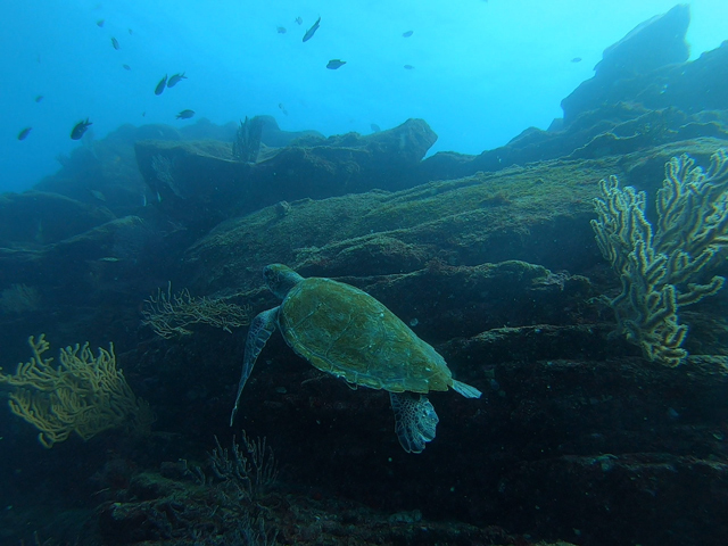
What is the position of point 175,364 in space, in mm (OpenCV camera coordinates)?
(-3277, 1594, 5105)

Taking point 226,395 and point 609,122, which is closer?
point 226,395

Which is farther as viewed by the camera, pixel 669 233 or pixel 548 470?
pixel 669 233

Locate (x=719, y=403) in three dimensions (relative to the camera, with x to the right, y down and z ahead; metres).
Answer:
(3.25, 1.19, 2.68)

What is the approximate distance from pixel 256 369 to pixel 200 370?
1.23 metres

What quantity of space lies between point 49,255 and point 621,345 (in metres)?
15.1

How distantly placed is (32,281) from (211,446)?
10542mm

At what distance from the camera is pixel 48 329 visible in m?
8.33

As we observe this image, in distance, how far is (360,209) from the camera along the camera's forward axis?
897 centimetres

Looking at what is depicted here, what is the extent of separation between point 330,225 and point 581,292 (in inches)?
244

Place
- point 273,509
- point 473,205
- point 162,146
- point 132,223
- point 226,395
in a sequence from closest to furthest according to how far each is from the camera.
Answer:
point 273,509 → point 226,395 → point 473,205 → point 132,223 → point 162,146

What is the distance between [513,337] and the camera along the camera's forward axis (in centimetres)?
352

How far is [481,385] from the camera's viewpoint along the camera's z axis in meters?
3.44

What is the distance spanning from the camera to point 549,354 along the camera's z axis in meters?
3.40

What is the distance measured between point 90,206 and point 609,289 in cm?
2107

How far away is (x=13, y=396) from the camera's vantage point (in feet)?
15.0

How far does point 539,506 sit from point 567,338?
174cm

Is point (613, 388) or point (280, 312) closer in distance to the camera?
point (613, 388)

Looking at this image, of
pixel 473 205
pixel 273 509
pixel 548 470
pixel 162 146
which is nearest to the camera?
pixel 548 470

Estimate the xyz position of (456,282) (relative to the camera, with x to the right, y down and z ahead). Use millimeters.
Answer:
(1443, 151, 4566)

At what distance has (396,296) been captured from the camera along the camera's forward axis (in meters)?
4.79

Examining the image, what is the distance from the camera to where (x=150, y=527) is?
3145 millimetres

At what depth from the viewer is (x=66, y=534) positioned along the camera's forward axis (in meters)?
4.04
